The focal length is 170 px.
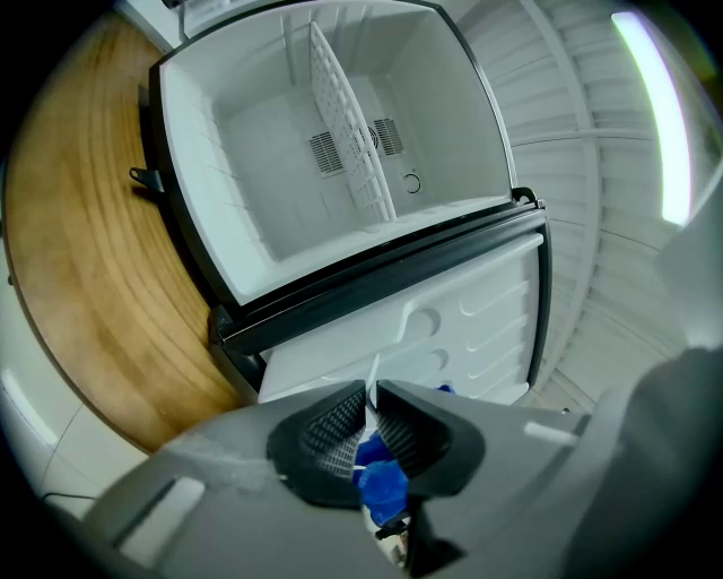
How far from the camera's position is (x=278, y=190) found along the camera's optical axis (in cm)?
30.5

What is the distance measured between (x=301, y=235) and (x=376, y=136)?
28.2cm

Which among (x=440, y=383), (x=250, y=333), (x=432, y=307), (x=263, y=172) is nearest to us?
(x=250, y=333)

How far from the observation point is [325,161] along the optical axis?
30.6cm

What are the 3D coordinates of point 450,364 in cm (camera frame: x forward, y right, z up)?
(21.2, 11.2, -9.7)

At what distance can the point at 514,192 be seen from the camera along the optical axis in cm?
20.0

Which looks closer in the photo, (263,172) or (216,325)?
(216,325)

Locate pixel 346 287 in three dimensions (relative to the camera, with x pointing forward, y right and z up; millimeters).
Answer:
(147, -19, 6)

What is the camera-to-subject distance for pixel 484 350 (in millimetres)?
220

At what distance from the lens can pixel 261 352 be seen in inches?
5.94

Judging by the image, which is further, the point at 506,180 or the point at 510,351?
the point at 510,351

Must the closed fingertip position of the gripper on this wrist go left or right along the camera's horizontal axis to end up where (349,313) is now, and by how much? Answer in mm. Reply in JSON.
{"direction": "left", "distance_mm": 26}

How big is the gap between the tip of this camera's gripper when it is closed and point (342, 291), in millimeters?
74

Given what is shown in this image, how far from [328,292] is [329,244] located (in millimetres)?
113

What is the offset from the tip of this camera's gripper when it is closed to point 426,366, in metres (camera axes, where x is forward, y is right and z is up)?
(0.093, 0.066, -0.040)

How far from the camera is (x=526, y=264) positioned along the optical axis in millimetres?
191

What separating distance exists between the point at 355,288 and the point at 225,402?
0.190 m

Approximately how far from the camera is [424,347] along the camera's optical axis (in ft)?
0.631

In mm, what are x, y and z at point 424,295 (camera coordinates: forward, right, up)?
(150, 50, -1)

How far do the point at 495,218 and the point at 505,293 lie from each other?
0.334 feet

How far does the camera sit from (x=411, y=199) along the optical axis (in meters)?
0.373

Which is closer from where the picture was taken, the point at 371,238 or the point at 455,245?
the point at 455,245

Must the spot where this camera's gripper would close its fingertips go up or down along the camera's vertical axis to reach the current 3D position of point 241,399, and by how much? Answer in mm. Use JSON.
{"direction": "down", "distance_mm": 72}

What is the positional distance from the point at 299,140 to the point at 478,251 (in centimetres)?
40.0

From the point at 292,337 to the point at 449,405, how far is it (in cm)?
13.8

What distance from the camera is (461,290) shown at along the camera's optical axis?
7.03 inches

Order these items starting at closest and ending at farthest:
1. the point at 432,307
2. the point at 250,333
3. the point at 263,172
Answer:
1. the point at 250,333
2. the point at 432,307
3. the point at 263,172
